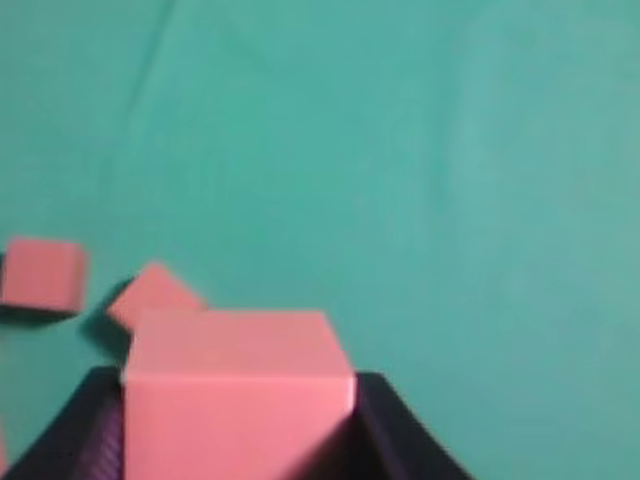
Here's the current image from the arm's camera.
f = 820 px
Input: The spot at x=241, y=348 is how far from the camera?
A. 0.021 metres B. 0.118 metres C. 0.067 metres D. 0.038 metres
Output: B
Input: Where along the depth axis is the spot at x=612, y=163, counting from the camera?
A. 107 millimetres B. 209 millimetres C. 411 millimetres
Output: C
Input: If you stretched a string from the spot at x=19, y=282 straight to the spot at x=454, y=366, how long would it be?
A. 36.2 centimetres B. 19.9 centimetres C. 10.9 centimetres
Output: B
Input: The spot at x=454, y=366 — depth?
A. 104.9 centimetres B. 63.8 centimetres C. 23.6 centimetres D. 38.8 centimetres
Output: D
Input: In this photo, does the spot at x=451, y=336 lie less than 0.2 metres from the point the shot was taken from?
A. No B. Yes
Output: A
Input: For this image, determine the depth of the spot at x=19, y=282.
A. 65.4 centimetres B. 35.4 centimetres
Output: B
